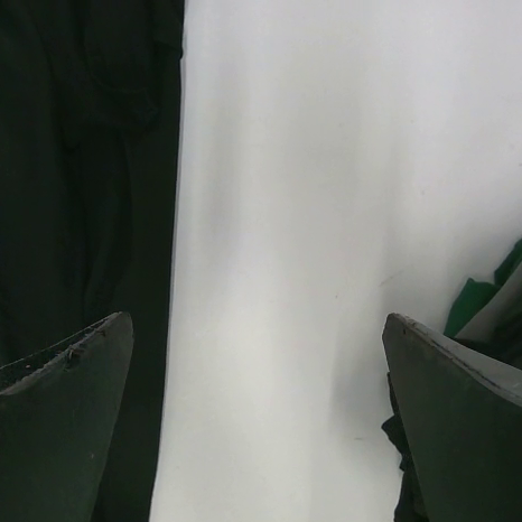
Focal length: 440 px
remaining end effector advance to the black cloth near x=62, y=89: 24cm.
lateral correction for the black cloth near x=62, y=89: Left.
